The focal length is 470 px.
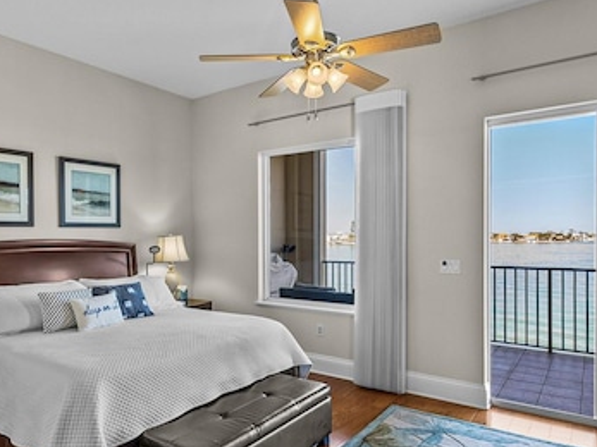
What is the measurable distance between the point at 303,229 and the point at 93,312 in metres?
2.65

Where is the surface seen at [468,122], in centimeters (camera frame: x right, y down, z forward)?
(132, -79, 392)

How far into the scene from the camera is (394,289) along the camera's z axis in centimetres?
415

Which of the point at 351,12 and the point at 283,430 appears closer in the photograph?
the point at 283,430

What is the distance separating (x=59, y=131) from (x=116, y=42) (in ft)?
3.19

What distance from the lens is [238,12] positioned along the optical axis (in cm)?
359

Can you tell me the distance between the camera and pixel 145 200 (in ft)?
16.4

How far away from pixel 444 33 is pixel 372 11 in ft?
2.37

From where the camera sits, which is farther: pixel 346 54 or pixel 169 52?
pixel 169 52

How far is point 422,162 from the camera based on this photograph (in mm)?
4107

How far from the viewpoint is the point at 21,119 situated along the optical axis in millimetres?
3846

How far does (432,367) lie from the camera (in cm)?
402

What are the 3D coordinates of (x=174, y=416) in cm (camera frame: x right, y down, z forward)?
(-65, 101, 232)

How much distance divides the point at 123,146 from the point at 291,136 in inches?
69.4

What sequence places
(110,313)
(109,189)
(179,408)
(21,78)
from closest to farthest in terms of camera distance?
(179,408) → (110,313) → (21,78) → (109,189)

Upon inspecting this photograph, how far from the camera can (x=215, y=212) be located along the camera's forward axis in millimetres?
5415

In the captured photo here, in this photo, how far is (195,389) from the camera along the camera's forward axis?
8.15 ft

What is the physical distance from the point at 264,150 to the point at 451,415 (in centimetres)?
306

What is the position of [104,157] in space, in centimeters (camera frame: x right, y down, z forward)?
(-198, -67, 456)

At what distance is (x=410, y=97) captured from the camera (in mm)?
4162

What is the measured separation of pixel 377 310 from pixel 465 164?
4.66 ft

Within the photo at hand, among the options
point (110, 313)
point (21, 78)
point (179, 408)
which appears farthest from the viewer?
point (21, 78)
